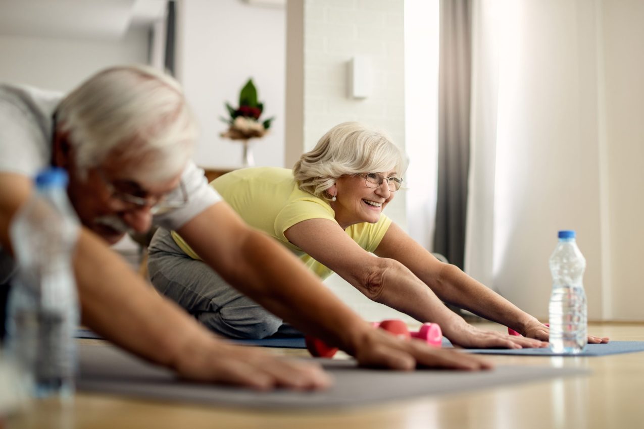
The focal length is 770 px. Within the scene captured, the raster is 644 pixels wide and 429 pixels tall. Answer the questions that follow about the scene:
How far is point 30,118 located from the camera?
115 centimetres

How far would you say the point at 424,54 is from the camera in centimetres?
534

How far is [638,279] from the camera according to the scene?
423 centimetres

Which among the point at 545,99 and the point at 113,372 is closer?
the point at 113,372

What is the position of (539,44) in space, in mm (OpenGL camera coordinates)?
(1348, 1052, -4762)

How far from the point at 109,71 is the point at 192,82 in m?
5.95

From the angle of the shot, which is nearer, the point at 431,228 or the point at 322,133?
the point at 322,133

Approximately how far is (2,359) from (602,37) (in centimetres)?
427

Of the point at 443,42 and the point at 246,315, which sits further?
the point at 443,42

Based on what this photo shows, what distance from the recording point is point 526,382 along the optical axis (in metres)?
1.20

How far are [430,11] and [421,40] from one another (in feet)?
0.71

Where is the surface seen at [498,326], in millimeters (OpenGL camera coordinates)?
(951, -602, -4137)

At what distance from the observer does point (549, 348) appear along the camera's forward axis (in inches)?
76.5

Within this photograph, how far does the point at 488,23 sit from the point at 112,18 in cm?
446

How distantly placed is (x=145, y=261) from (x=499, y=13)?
3041mm

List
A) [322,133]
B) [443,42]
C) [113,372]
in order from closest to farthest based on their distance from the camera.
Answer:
[113,372] < [322,133] < [443,42]

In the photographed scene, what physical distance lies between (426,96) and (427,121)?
18cm

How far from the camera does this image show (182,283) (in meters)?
2.32

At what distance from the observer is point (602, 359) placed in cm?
177

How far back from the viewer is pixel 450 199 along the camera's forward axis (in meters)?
5.26

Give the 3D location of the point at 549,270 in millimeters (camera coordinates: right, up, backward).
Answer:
(1378, -341, -4652)

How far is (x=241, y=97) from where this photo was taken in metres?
5.37

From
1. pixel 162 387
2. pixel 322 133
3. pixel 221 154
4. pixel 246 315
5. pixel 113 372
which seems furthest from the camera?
pixel 221 154
